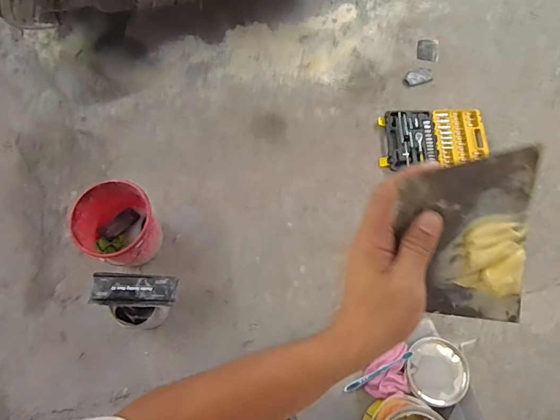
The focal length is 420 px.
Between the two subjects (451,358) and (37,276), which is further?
(37,276)

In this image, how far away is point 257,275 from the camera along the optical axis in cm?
157.1

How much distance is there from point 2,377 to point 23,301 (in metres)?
0.274

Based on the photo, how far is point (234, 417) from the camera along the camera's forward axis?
35.3 centimetres

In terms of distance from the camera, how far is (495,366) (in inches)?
57.07

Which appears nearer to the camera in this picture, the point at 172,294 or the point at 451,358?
the point at 451,358

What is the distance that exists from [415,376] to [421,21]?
1680 mm

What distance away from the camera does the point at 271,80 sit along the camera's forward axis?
191.2 cm

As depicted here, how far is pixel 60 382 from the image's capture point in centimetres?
144.9

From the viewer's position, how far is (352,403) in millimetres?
1005

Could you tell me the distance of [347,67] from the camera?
76.45 inches

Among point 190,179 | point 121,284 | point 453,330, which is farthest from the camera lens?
point 190,179

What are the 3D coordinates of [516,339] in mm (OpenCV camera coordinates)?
(816, 448, 1461)

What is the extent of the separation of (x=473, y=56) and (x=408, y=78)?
0.336m

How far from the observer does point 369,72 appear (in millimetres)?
1915

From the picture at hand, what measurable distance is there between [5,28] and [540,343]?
2.647 metres

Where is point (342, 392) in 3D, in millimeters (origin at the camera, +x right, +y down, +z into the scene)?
(151, 437, 1016)

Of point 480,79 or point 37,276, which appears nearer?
point 37,276

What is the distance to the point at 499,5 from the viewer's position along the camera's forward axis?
6.963 ft

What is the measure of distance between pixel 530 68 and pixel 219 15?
1.433m

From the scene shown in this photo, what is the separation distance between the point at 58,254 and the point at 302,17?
1.528 meters

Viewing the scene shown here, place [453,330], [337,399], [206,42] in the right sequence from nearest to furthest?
[337,399] → [453,330] → [206,42]

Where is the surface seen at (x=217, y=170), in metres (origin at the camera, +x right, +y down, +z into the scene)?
(-0.255, -0.163, 1.733)
